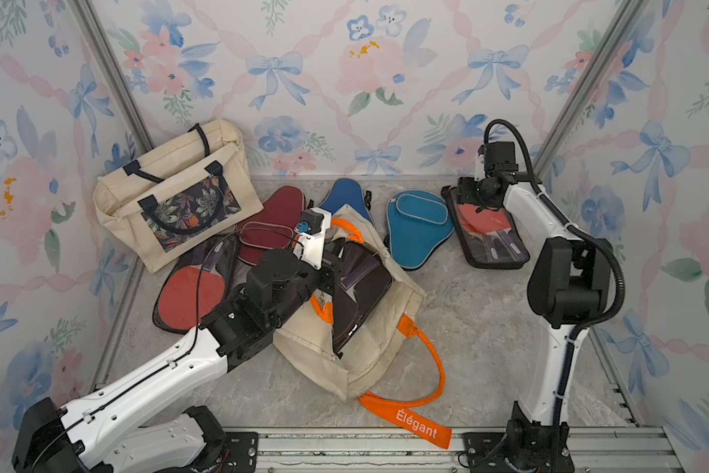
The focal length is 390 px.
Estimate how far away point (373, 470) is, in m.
0.748
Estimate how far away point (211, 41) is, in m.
0.931
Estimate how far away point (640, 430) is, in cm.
82.6
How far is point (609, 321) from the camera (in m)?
0.939
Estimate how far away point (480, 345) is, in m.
0.900
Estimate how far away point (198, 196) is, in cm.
102.4
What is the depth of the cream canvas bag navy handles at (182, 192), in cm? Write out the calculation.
Endpoints: (155, 149), (209, 235)
Real size ≈ 26.1 cm
Size in pixels = √((209 - 155)² + (235 - 149)²) = 102 px
Distance = focal length × real size / size in pixels = 390 × 26.1 / 102 = 99.8 cm
